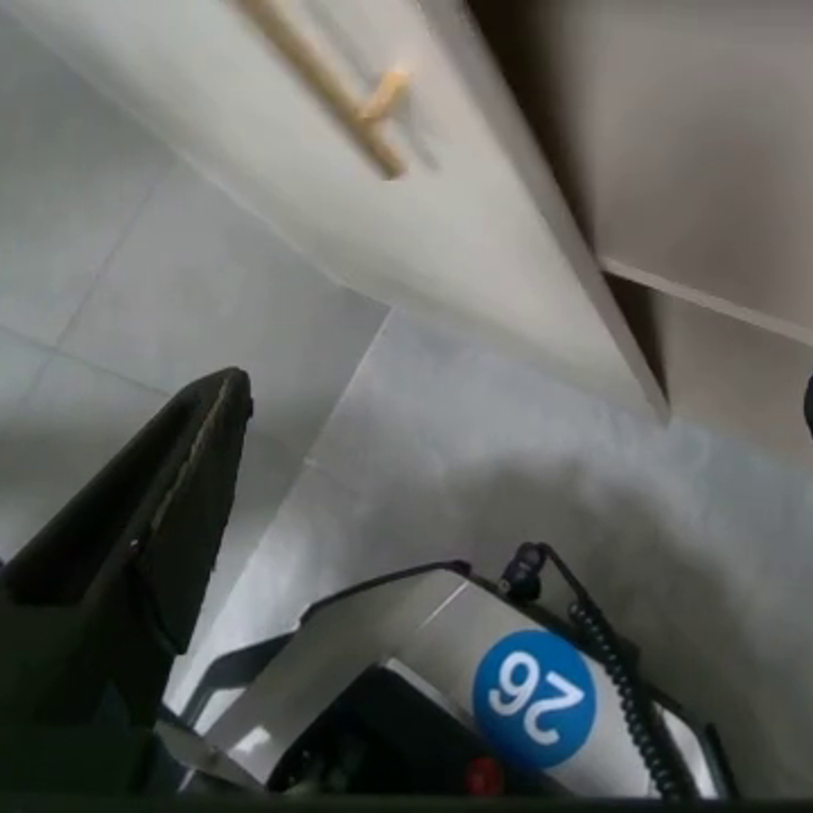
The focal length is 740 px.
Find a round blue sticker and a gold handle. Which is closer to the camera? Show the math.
Round blue sticker: pixel (534, 692), depth ≈ 54.9 cm
Gold handle: pixel (357, 116), depth ≈ 28.2 cm
Compare the depths: 28.2 < 54.9
Answer: gold handle
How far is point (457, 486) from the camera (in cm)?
89.4
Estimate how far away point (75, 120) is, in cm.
57.8
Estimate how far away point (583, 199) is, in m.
0.47
